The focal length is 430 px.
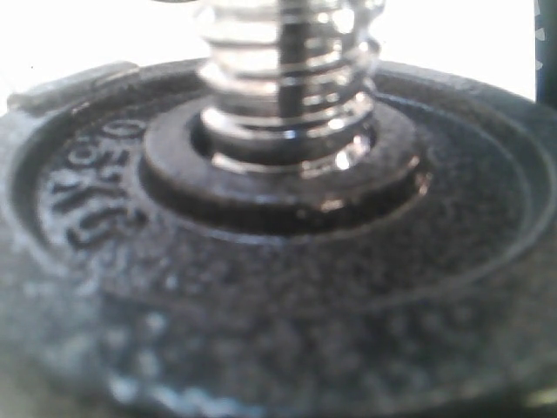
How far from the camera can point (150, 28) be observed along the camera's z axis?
245mm

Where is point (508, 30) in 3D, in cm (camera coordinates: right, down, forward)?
(16.7, -11.5, 31.1)

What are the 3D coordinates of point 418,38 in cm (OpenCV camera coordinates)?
(9.5, -10.1, 28.9)

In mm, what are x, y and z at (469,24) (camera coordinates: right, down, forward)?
(135, -116, 304)

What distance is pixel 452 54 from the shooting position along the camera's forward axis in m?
0.29

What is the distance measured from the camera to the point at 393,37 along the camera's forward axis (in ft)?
0.94

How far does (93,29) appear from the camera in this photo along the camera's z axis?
23.5cm

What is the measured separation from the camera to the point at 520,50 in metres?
0.31

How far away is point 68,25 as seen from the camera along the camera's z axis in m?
0.23

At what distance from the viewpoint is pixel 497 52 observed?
305 millimetres

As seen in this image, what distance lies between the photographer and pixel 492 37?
30.6 centimetres

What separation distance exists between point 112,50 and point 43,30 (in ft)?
0.11

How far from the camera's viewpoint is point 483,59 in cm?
30.0
